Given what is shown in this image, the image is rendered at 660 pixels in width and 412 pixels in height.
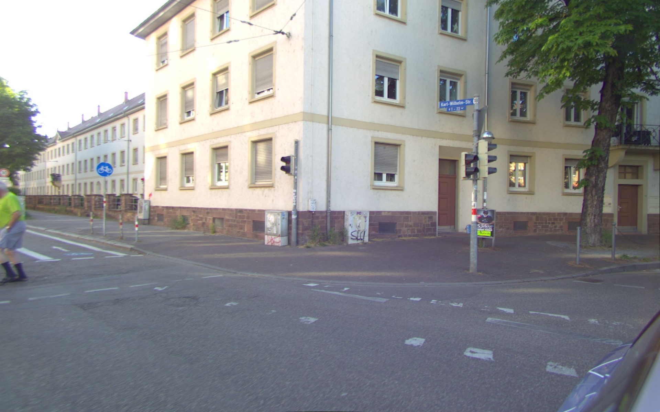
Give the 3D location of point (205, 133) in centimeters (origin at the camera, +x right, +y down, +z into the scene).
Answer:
(-511, -284, 1455)

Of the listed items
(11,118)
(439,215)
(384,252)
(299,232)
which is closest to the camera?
(384,252)

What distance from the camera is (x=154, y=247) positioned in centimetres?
1120

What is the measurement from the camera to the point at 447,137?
13.5m

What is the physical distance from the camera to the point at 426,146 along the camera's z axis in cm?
1319

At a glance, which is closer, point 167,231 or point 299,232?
point 299,232

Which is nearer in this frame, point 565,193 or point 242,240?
point 242,240

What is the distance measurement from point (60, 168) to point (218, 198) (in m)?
56.1

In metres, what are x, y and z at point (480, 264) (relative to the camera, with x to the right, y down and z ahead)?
(3.97, 1.55, 8.78)

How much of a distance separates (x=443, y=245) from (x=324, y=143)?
5.05 meters

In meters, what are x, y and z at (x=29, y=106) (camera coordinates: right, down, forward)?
(-24.16, -7.52, 27.84)

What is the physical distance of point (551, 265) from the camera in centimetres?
871

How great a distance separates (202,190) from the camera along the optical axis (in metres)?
14.7

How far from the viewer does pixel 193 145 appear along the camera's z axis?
15.3 metres

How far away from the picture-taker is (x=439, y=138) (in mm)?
13418

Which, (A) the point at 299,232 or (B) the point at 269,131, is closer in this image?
(A) the point at 299,232

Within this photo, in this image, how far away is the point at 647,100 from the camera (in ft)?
52.7

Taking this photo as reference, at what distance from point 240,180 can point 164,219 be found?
649cm

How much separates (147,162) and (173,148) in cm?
305

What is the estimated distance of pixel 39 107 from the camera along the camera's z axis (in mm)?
29179

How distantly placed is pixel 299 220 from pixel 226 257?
2.51 meters

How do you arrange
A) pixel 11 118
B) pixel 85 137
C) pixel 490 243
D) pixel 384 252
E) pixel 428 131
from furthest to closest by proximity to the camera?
1. pixel 85 137
2. pixel 11 118
3. pixel 428 131
4. pixel 490 243
5. pixel 384 252

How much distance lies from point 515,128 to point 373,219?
790 centimetres
